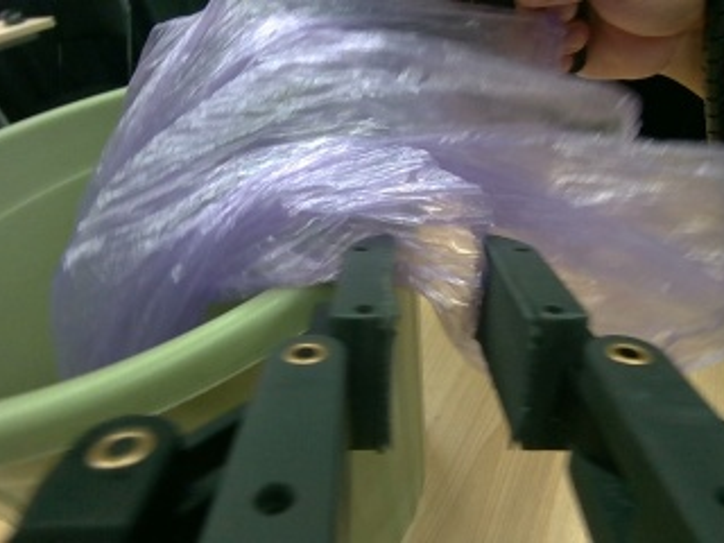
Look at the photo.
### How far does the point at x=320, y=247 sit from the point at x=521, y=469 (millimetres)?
217 millimetres.

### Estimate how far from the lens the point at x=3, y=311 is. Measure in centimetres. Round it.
23 centimetres.

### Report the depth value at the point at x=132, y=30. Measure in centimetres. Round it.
182 centimetres.

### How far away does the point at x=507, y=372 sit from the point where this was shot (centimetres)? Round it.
9 centimetres.

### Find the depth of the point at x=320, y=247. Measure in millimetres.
107 millimetres.

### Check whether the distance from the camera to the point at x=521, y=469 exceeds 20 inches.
No.

